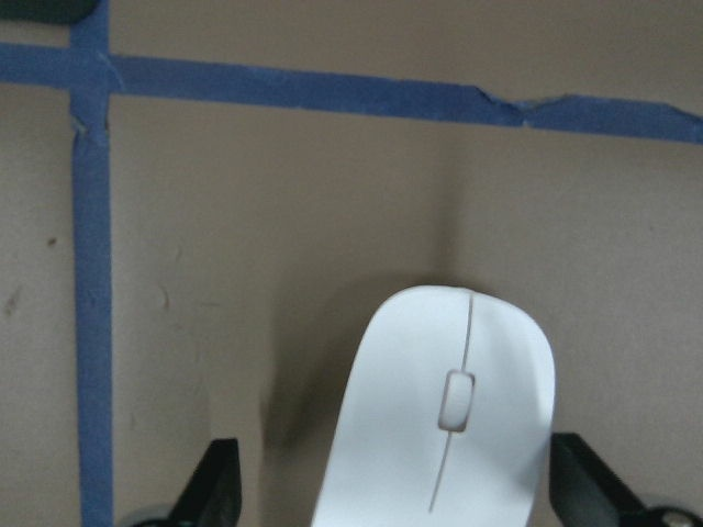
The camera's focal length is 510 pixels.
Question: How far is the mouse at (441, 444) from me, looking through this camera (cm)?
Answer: approximately 13.3 centimeters

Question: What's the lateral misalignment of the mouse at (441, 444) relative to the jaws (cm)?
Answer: 1.1 centimeters to the right

